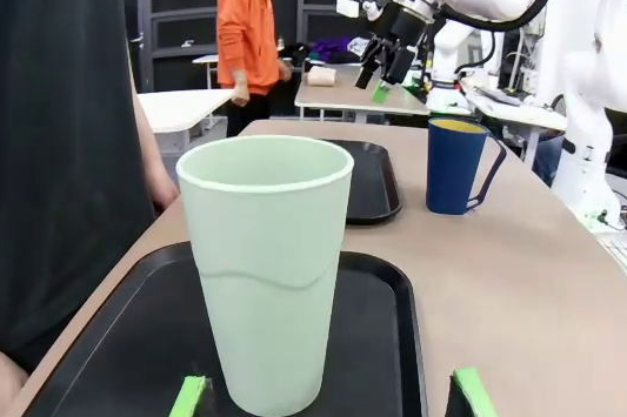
Measured across, the tumbler comes to seven centimetres.
Of the mug and the tumbler, the camera is closer to the tumbler.
